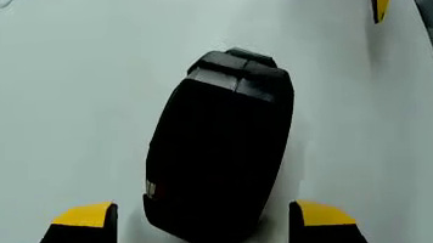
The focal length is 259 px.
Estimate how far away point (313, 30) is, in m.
0.24
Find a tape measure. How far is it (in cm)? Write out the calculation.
Position in the image: (219, 146)
Endpoints: (157, 123), (279, 168)
Size in pixels = √((279 - 157)² + (168 - 123)²) = 130 px
Actual size ≈ 4.3 cm
Distance = focal length × actual size / size in pixels = 259 × 4.3 / 130 = 8.6 cm
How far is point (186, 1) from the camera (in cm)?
26.9
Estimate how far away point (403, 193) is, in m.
0.14
